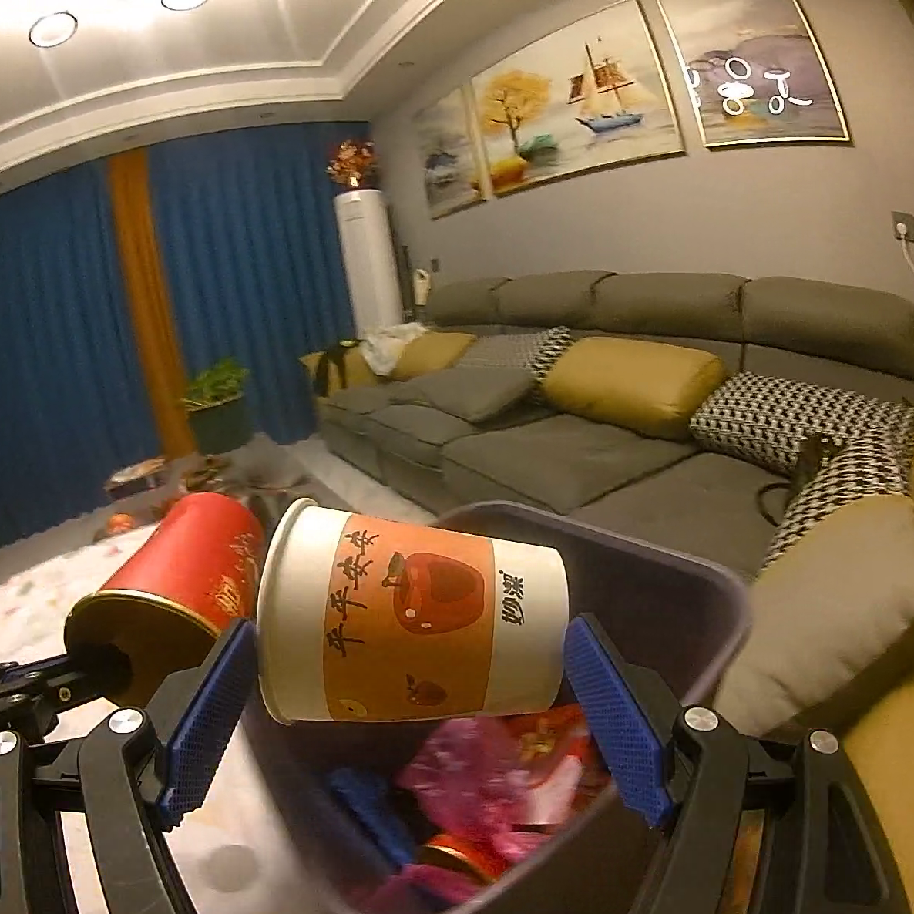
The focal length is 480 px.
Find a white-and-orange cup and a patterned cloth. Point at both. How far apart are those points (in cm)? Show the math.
White-and-orange cup: pixel (381, 620), depth ≈ 11.2 cm
Patterned cloth: pixel (758, 418), depth ≈ 96.6 cm
Gap across the image ≈ 92.7 cm
Depth gap = 96.6 - 11.2 = 85.4 cm
Straight-line distance = √(gap across the image² + depth gap²) = √(92.7² + 85.4²) = 126.0 cm
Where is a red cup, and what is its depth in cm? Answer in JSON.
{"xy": [172, 599], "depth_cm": 12.6}
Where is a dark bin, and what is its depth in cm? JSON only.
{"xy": [681, 638], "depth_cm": 22.9}
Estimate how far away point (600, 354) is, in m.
1.516
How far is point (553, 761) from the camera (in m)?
0.304
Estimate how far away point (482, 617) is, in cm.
11.4
